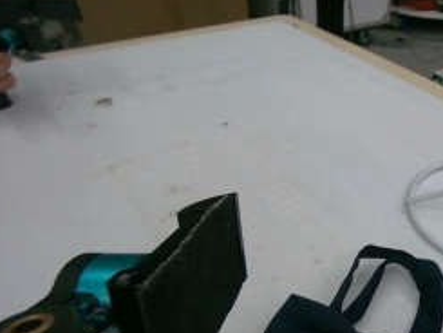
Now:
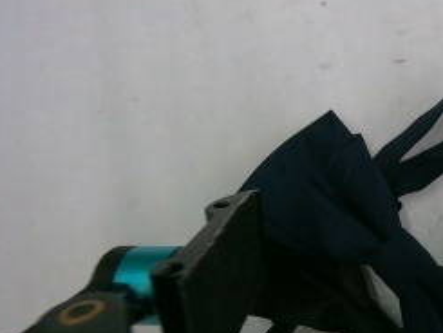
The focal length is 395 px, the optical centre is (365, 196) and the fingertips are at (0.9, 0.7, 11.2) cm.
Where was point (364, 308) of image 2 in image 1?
out of view
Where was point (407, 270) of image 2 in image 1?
out of view
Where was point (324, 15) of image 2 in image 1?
[263, 254]
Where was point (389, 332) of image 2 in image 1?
out of view
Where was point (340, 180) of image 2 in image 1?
[314, 322]
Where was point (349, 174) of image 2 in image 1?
[317, 318]
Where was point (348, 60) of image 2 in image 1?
[286, 272]
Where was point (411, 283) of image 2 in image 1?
out of view
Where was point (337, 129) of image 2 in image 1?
[300, 300]
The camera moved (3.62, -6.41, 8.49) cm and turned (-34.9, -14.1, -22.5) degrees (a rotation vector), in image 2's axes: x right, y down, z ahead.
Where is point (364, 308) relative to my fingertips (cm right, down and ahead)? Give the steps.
Match in image 1: out of view, so can't triangulate
Estimated depth ≈ 13.3 cm
Right of the camera = (x - centre x) · depth / focal length = (364 - 365) · 13.3 / 395 = 0.0 cm
Down from the camera = (y - centre y) · depth / focal length = (308 - 196) · 13.3 / 395 = 3.8 cm
From the fingertips = (right, down, depth) - fingertips = (0.0, 3.8, 13.3) - (0.9, 0.7, 11.2) = (-0.9, 3.1, 2.1) cm
Between the fingers? no
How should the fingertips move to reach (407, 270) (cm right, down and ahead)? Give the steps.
Match in image 1: out of view, so can't triangulate
Estimated depth ≈ 12.5 cm
Right of the camera = (x - centre x) · depth / focal length = (407 - 365) · 12.5 / 395 = 1.3 cm
Down from the camera = (y - centre y) · depth / focal length = (270 - 196) · 12.5 / 395 = 2.3 cm
From the fingertips = (right, down, depth) - fingertips = (1.3, 2.3, 12.5) - (0.9, 0.7, 11.2) = (0.4, 1.6, 1.3) cm
Between the fingers? no
